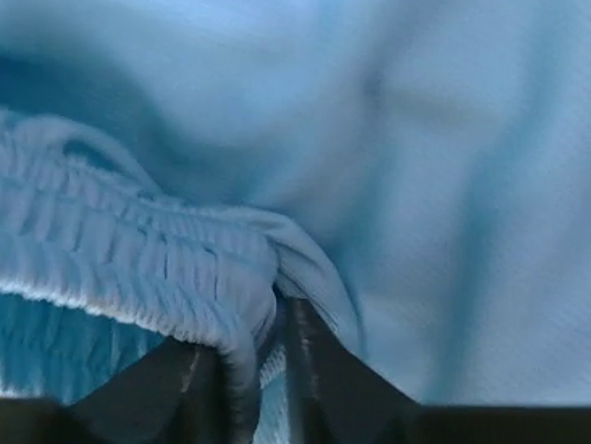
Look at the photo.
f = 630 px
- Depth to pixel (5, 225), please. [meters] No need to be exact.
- The distance from the camera to pixel (5, 225) is 0.11 m.
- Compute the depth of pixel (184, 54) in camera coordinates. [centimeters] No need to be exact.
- Along the camera's viewing axis, pixel (184, 54) is 13 cm out.
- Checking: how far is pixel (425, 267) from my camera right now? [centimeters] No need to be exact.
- The estimated depth of pixel (425, 267) from the camera is 14 cm.
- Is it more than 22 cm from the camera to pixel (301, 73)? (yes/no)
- no
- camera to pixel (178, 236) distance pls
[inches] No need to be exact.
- Pixel (178, 236) lies at roughly 5 in from the camera.
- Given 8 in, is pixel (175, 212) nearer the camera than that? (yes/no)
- yes
